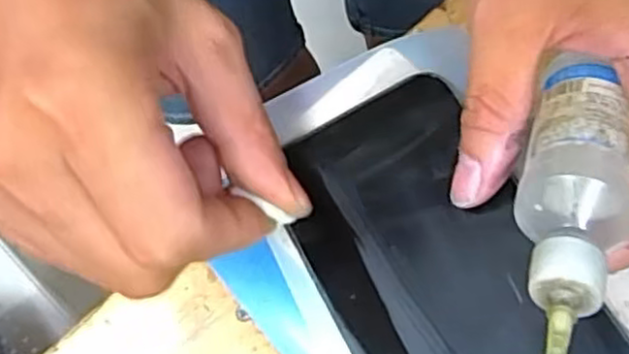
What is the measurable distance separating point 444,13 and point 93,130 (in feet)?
0.955

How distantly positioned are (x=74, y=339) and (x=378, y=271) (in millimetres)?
218

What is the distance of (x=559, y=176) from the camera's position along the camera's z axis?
0.641ft

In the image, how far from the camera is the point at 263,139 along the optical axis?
0.766 ft

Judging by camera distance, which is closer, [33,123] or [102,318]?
[33,123]

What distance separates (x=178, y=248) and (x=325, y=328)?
60mm

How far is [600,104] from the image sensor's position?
0.203 metres

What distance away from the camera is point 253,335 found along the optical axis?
1.241 ft

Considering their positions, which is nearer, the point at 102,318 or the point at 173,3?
the point at 173,3

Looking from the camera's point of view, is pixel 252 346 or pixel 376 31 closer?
pixel 252 346

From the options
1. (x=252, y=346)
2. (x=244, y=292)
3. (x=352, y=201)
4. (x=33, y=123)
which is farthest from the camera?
(x=252, y=346)

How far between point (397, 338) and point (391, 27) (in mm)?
566

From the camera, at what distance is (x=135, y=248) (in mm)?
202

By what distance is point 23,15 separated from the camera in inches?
8.05

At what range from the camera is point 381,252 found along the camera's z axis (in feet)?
0.783

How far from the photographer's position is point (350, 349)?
22.9 cm

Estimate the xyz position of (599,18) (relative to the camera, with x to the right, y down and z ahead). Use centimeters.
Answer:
(8.4, -4.7, 19.8)

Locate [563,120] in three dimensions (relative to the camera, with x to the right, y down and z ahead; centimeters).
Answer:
(7.4, -1.6, 20.2)

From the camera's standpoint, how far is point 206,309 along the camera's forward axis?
15.27 inches

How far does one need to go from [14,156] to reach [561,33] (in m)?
0.159

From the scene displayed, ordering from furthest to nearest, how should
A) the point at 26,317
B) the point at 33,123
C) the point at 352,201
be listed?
the point at 26,317, the point at 352,201, the point at 33,123

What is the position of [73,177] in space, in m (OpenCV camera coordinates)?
(-0.061, -0.001, 0.198)

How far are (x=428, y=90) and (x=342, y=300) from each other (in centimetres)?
8.1
